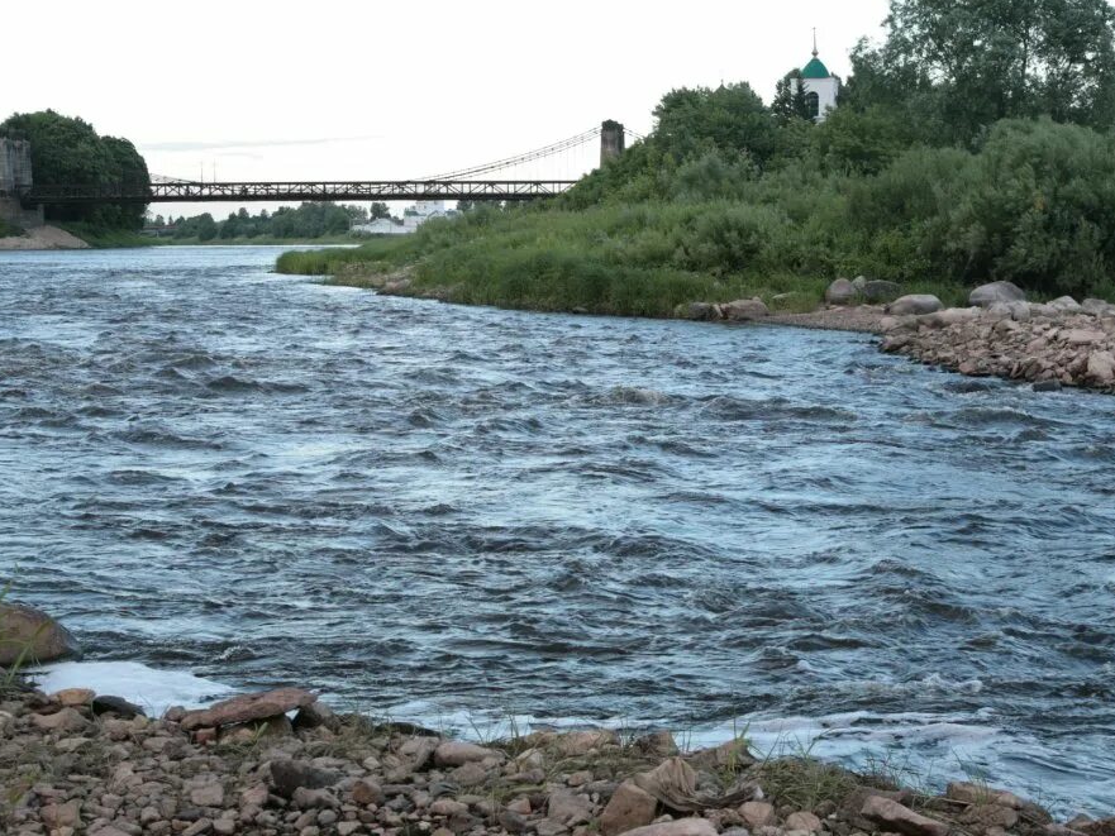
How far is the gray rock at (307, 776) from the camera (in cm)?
491.4
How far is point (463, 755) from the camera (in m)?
5.352
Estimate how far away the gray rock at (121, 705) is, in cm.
607.4
